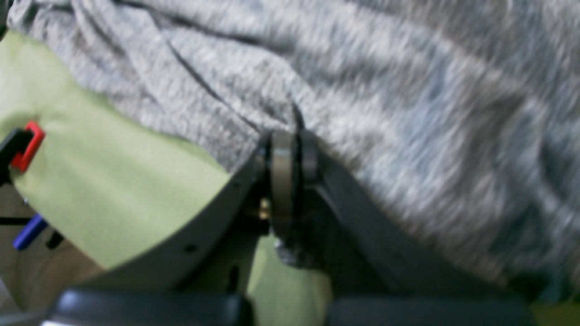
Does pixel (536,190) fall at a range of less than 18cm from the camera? yes
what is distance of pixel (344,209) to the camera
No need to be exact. Somewhere near 7cm.
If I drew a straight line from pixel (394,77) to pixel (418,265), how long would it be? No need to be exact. Somewhere around 9cm.
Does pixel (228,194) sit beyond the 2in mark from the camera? yes
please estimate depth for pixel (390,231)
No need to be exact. 6cm or so.
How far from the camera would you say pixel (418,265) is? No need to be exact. It's about 5cm away.
